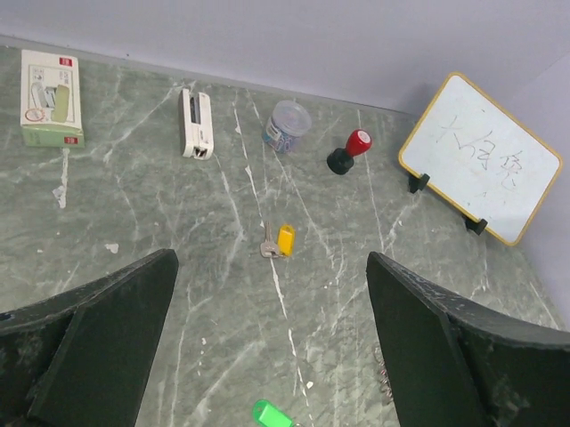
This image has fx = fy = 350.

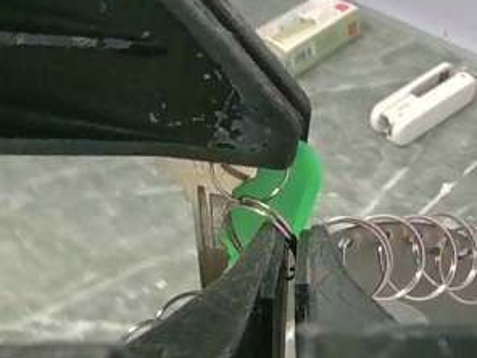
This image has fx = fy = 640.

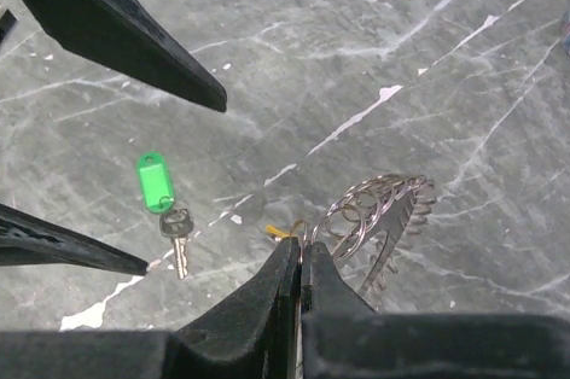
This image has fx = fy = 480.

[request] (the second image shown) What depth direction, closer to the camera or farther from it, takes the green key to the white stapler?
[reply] farther
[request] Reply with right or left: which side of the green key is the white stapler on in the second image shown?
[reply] right
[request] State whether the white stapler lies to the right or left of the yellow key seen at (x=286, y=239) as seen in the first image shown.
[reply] left
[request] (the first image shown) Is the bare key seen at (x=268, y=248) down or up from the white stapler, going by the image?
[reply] down
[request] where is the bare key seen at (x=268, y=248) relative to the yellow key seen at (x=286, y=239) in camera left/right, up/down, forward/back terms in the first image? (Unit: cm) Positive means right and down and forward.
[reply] (-2.3, +1.0, -1.8)
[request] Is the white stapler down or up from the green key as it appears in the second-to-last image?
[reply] up
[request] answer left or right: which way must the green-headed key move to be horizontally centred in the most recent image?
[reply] right
